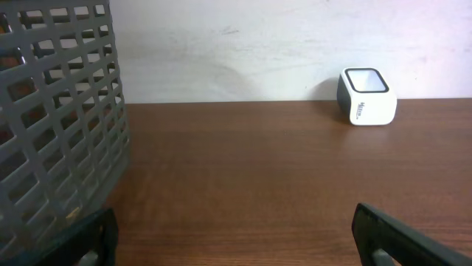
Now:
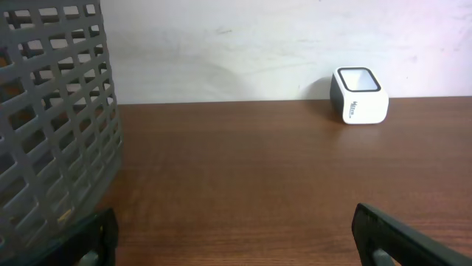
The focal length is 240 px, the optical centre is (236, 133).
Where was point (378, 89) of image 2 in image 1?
[386, 89]
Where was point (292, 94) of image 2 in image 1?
[298, 94]
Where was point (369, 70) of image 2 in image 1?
[377, 71]
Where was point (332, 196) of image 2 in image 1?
[338, 197]
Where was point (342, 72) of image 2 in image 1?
[349, 72]
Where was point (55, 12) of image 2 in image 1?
[66, 13]
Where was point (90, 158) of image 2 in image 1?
[98, 156]
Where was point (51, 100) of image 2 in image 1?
[60, 99]
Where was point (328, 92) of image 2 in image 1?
[335, 93]
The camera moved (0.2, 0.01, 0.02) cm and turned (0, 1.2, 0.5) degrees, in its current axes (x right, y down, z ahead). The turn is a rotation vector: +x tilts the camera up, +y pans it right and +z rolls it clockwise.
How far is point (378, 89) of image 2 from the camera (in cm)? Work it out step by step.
Match in image 1: (386, 89)
Lens distortion: small
Corrected for the turn = (386, 89) rotated by (0, -1.2, -0.5) degrees = (379, 88)
Shift in x = 379 − 378 = 1 px, too small to triangulate
Depth ≈ 49.1 cm
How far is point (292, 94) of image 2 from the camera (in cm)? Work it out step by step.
Match in image 1: (298, 94)
Lens distortion: small
Corrected for the turn = (298, 94) rotated by (0, -1.2, -0.5) degrees = (292, 94)
Shift in x = 292 − 292 = 0 px, too small to triangulate
Depth ≈ 61.7 cm
